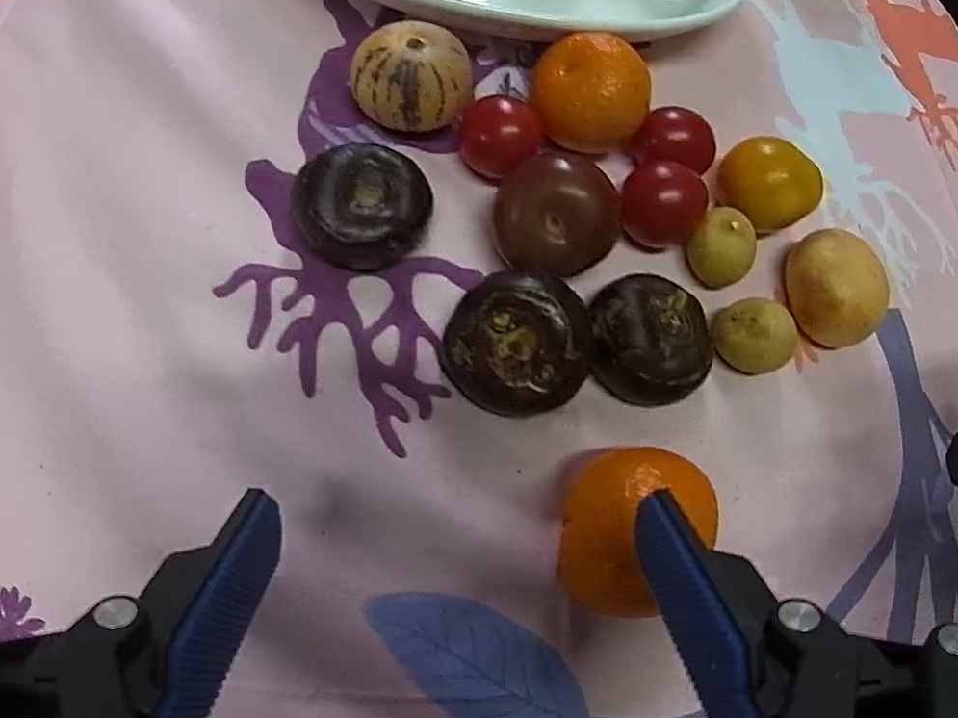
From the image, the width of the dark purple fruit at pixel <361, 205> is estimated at 0.04 m.
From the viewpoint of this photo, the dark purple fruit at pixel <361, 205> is 0.17 m away.
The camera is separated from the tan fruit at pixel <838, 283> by 0.18 m.
